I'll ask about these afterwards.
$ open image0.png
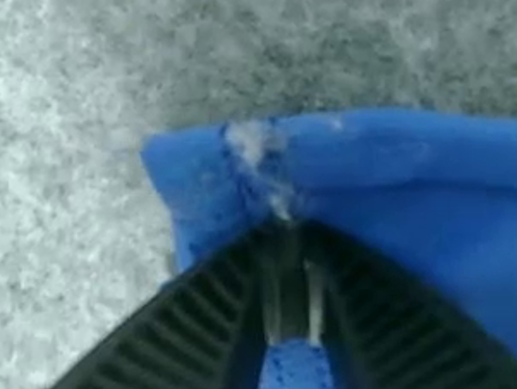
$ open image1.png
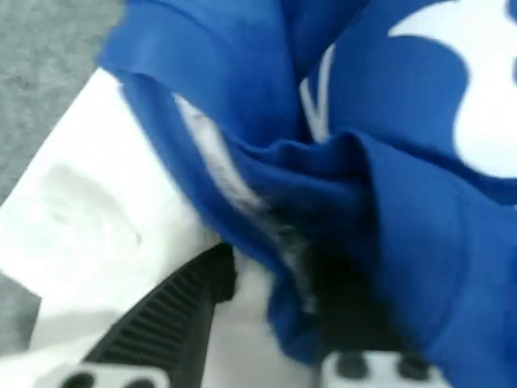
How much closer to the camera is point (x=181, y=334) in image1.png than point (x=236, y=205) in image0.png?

2.8 cm.

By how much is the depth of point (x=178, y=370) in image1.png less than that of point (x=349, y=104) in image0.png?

3.4 cm.

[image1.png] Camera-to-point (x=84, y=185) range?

11.7 cm.

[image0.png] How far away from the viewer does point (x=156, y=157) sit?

11.9 cm.

